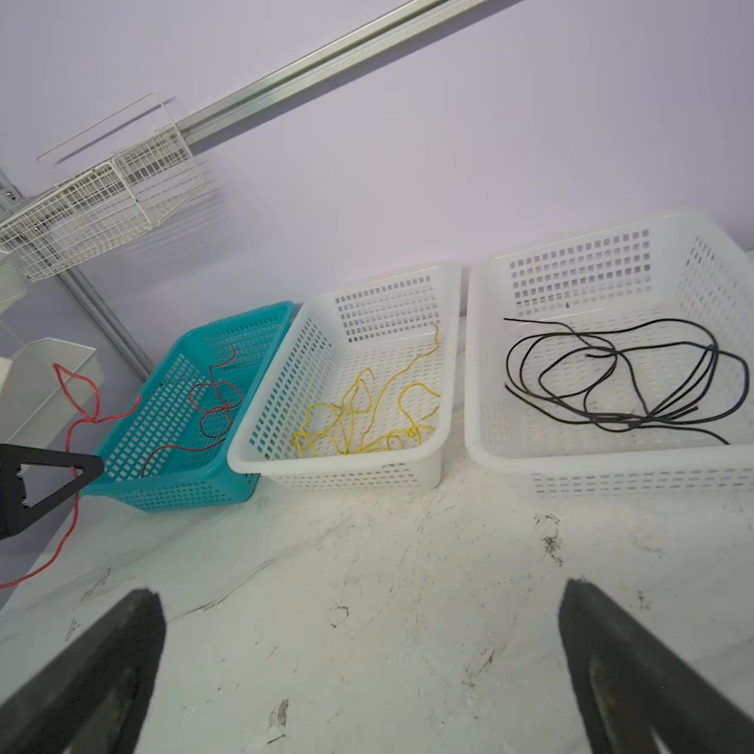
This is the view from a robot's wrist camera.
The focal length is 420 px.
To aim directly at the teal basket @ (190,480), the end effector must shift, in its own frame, down.
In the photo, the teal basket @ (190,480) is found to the left of the gripper.
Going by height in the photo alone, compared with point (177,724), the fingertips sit higher.
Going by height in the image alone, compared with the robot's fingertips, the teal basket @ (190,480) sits higher.
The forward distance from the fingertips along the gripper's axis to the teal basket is 32.4 centimeters.
